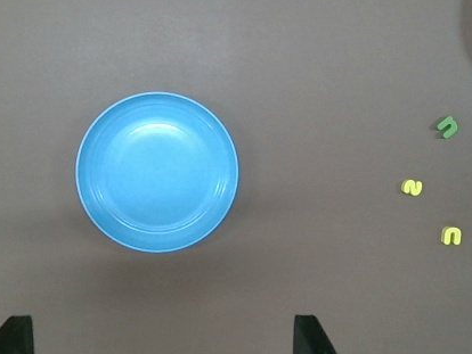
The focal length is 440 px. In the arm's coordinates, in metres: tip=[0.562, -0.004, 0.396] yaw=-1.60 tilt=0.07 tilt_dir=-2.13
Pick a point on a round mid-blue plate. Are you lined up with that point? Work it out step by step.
Round mid-blue plate: pixel (157, 156)
Spot straight below the gripper: (165, 169)
Gap right in the picture ≈ -0.008 m
Gap up in the picture ≈ 0.017 m
Picture right, in the arm's axes = (cos(yaw), sin(yaw)) = (cos(-1.60), sin(-1.60)) = (-0.029, -1.000)
Picture up, in the arm's axes = (-sin(yaw), cos(yaw)) = (1.000, -0.029)
Move = gap right × picture right + gap up × picture up = -0.008 × (-0.029, -1.000) + 0.017 × (1.000, -0.029) = (0.017, 0.008) m
Target = tip + move = (0.562, -0.004) + (0.017, 0.008) = (0.579, 0.004) m
Length of the move = √(0.017² + 0.008²) = 0.019 m
Lined up (within 0.02 m)? 0.019 < 0.02, so yes
